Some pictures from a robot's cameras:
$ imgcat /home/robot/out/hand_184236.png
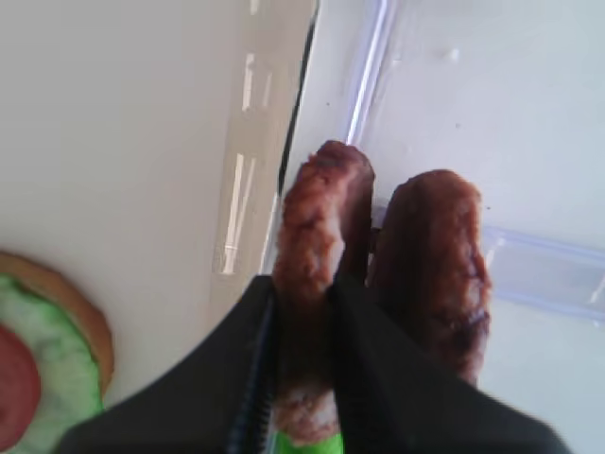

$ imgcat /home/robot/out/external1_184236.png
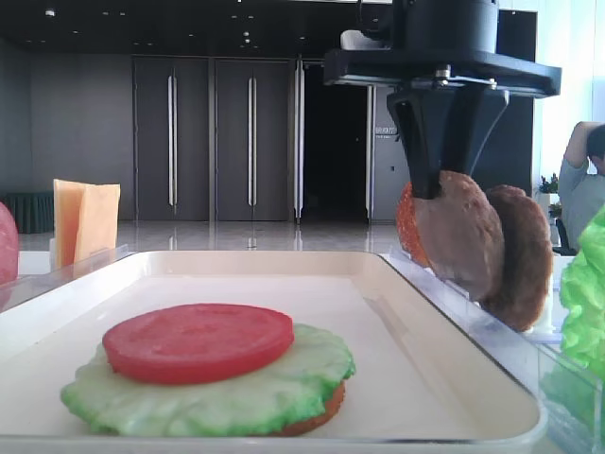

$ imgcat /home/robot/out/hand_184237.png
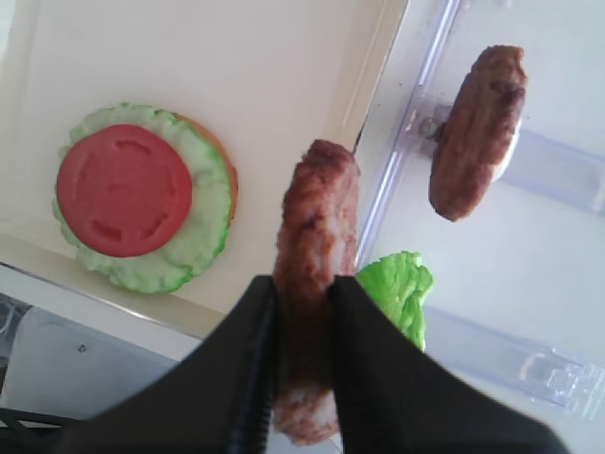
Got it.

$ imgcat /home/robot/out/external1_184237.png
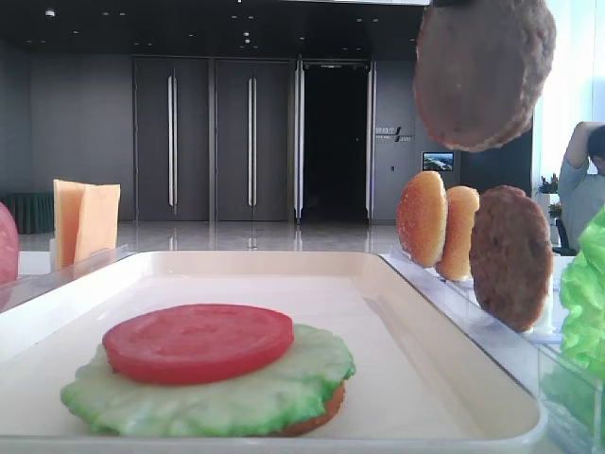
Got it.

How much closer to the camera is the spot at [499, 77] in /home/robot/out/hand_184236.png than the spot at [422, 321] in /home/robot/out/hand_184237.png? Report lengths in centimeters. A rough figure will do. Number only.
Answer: 4
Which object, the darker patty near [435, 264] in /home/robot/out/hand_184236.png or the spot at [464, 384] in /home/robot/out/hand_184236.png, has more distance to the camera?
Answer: darker patty near [435, 264] in /home/robot/out/hand_184236.png
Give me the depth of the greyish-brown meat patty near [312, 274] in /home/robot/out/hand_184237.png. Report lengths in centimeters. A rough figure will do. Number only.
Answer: 11
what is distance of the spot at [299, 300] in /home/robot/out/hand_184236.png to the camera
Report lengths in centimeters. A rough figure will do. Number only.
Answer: 11
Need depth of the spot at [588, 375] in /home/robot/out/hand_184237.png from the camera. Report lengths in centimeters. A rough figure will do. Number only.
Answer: 30
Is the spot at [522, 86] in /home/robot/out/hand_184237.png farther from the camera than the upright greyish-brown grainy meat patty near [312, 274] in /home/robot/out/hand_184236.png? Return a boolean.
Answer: true
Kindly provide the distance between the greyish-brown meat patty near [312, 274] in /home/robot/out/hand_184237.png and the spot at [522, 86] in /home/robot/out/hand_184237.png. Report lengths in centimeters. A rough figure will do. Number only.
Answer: 14
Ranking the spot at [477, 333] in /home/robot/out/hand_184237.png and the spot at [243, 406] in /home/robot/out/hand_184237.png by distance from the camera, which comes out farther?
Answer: spot at [477, 333] in /home/robot/out/hand_184237.png
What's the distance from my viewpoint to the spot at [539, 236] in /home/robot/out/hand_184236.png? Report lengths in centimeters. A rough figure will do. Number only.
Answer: 21
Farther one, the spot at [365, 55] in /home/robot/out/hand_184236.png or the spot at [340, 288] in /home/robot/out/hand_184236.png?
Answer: spot at [365, 55] in /home/robot/out/hand_184236.png
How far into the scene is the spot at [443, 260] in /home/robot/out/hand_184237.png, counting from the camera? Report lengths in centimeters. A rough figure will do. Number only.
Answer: 30
